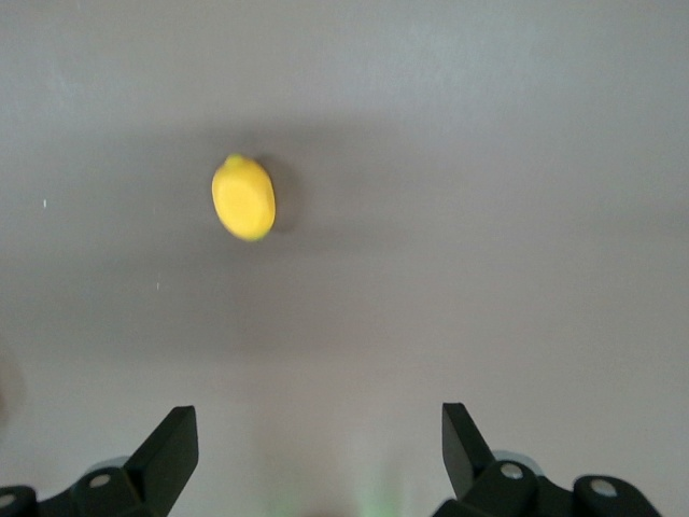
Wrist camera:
The range from the camera to the spot at pixel [647, 22] is 398 mm.
The z-distance from the camera to the spot at pixel [511, 439] is 589 mm.
In this image, the depth of the spot at pixel [52, 323] is roughly 555 mm.
From the lens, the spot at pixel [638, 168] is about 447 mm away.
The spot at pixel [103, 271] has a depth from the camera of 523 mm.
The distance from the camera to the spot at pixel [226, 159] is 465 mm.
From the viewpoint of this photo, the spot at pixel [547, 106] is 429 mm away.
As the crow flies, the spot at pixel [226, 159] to the spot at pixel [511, 439] is 536 mm.
